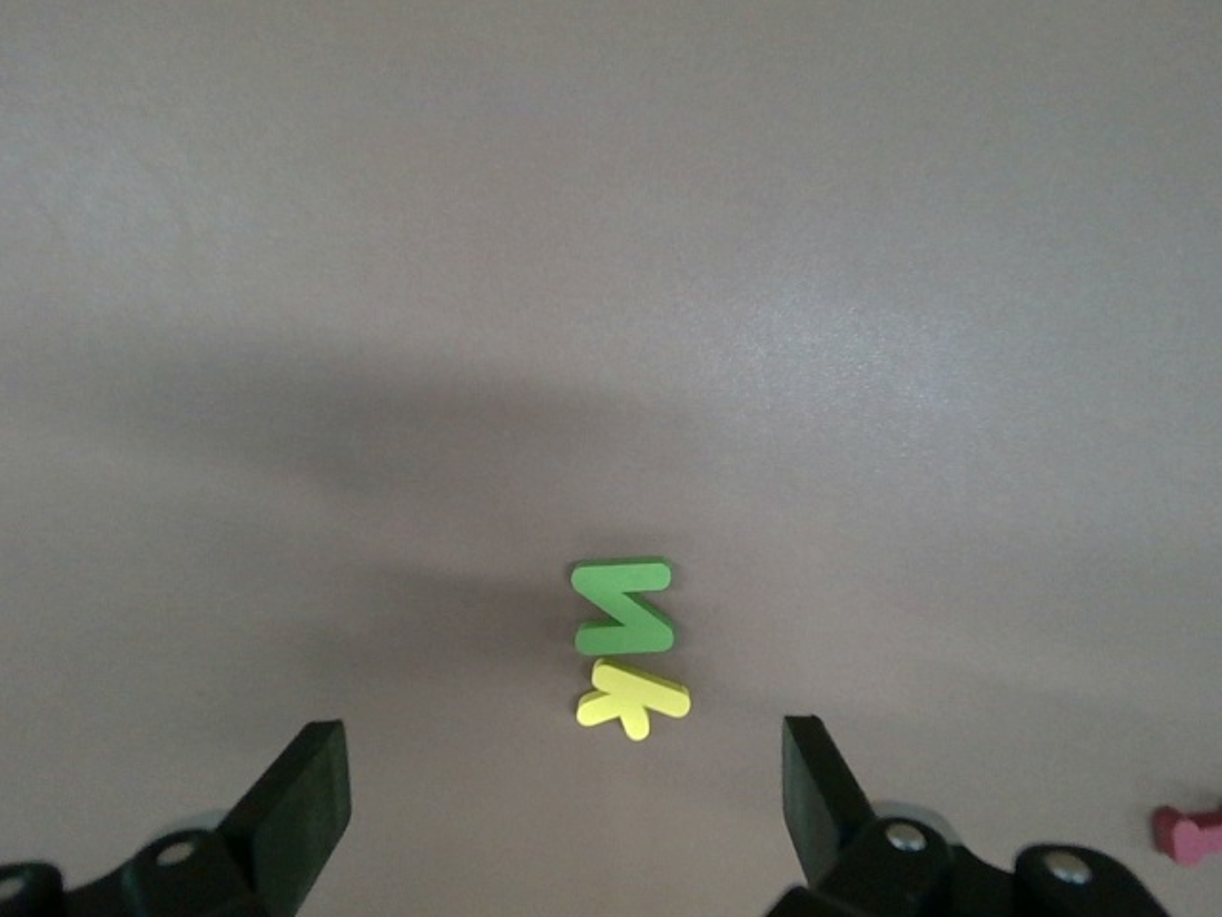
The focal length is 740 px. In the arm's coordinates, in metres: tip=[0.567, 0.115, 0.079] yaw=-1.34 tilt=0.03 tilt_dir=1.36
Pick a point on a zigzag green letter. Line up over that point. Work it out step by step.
Zigzag green letter: at (623, 602)
Spot straight below the gripper: (587, 617)
Error right in the image: about 0.012 m
Error up in the image: about 0.006 m
Image right, in the arm's axes = (cos(yaw), sin(yaw)) = (cos(-1.34), sin(-1.34)) = (0.229, -0.973)
Image up, in the arm's axes = (-sin(yaw), cos(yaw)) = (0.973, 0.229)
Move = error right * image right + error up * image up = 0.012 * (0.229, -0.973) + 0.006 * (0.973, 0.229) = (0.009, -0.010) m
Target = tip + move = (0.567, 0.115) + (0.009, -0.010) = (0.576, 0.105) m
Length of the move = sqrt(0.009^2 + (-0.010)^2) = 0.013 m
Already lined up (within 0.02 m)? 0.013 < 0.02, so yes
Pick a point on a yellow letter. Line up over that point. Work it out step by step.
Yellow letter: at (634, 700)
Spot straight below the gripper: (587, 617)
Error right in the image: about 0.015 m
Error up in the image: about -0.027 m
Image right, in the arm's axes = (cos(yaw), sin(yaw)) = (cos(-1.34), sin(-1.34)) = (0.229, -0.973)
Image up, in the arm's axes = (-sin(yaw), cos(yaw)) = (0.973, 0.229)
Move = error right * image right + error up * image up = 0.015 * (0.229, -0.973) + (-0.027) * (0.973, 0.229) = (-0.023, -0.021) m
Target = tip + move = (0.567, 0.115) + (-0.023, -0.021) = (0.544, 0.094) m
Length of the move = sqrt((-0.023)^2 + (-0.021)^2) = 0.031 m
Already lined up (within 0.02 m)? 0.031 >= 0.02, so no
